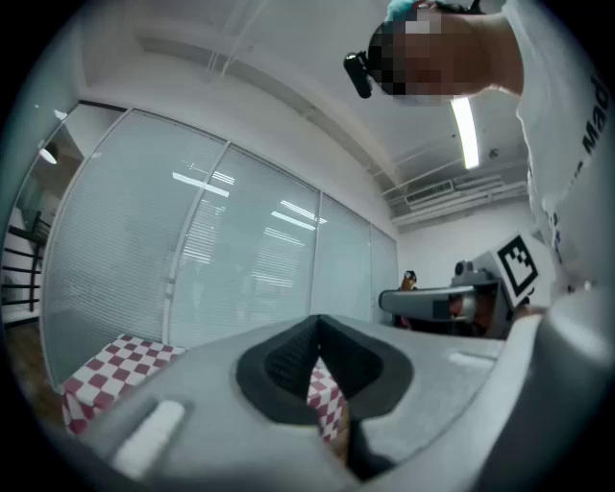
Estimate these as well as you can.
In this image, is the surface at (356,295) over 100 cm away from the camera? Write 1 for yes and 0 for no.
1

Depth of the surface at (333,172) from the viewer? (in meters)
2.08 m

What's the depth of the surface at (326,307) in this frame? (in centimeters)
153 cm

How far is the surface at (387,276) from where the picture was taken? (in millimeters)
2537 mm

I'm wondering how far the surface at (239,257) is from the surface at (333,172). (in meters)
1.82 m

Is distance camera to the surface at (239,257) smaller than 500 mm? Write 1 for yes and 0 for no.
0

